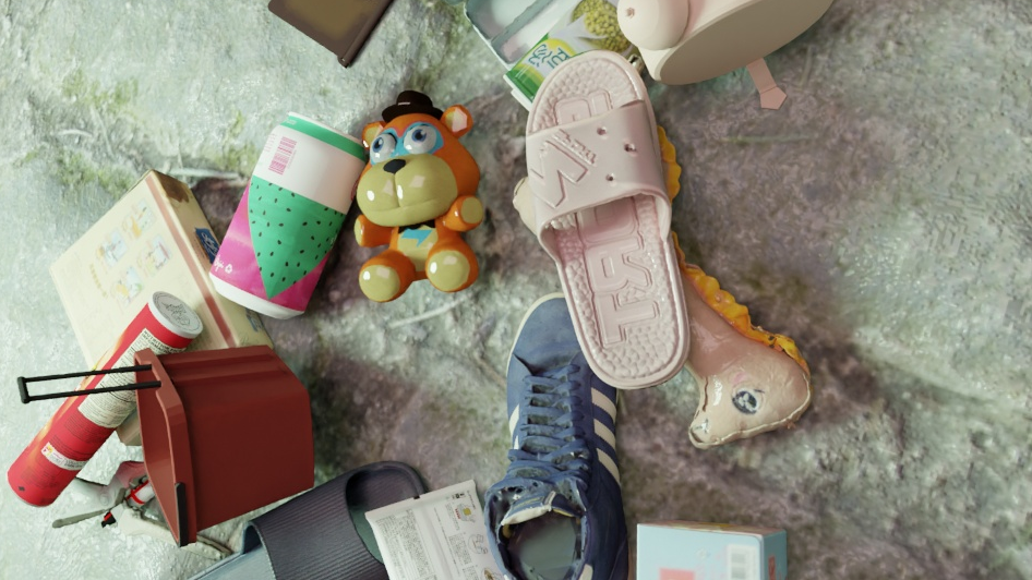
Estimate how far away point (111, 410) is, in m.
0.840
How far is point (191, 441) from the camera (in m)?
0.710
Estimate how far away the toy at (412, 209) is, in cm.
81.5
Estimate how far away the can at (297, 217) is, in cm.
86.5
